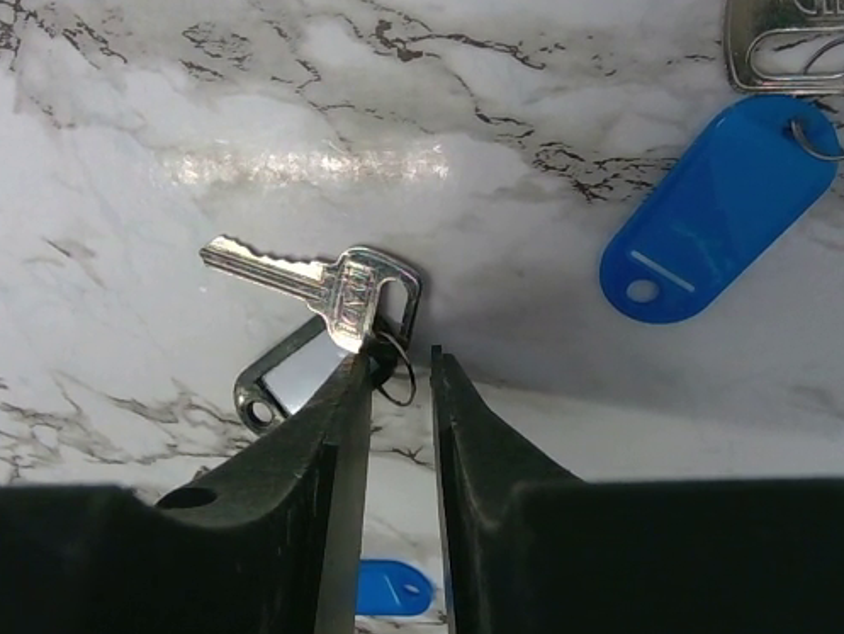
Is the 5 cm finger gap too small to fit the blue tag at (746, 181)? Yes or no?
=> No
Which direction must the blue tag be moved, horizontally, to be centred in the photograph?
=> left
